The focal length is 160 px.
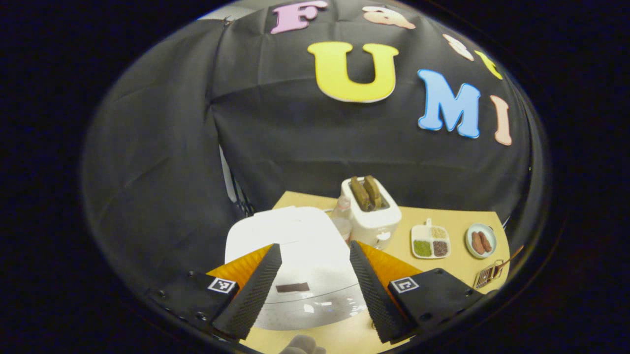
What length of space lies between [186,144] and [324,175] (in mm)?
685

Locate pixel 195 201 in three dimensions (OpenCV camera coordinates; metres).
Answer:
(-0.596, 0.123, 0.614)

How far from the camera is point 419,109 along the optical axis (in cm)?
46.5

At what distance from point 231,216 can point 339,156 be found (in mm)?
749

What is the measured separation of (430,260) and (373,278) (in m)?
0.514

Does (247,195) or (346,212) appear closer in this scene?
(346,212)

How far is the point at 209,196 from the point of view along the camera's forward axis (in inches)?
27.38

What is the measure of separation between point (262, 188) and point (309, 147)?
15.39 inches

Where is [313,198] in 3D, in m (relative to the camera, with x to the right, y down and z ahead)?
(-0.006, 0.105, 0.771)

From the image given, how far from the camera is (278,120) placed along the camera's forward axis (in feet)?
2.019

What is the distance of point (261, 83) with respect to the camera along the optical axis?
1.729 ft

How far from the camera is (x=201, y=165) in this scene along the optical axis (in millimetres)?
629

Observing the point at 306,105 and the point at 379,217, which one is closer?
the point at 379,217

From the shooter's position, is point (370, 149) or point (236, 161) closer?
point (370, 149)

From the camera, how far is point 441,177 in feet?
1.924

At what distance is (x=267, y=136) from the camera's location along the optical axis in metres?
0.667

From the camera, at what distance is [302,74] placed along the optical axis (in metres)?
0.488
